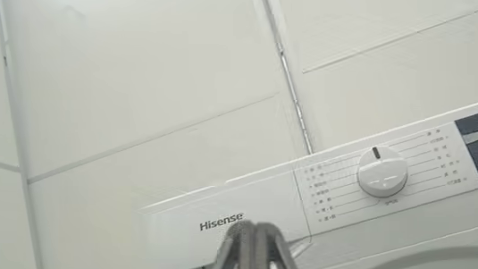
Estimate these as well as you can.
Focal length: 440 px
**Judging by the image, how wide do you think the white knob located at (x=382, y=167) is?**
About 4.4 centimetres.

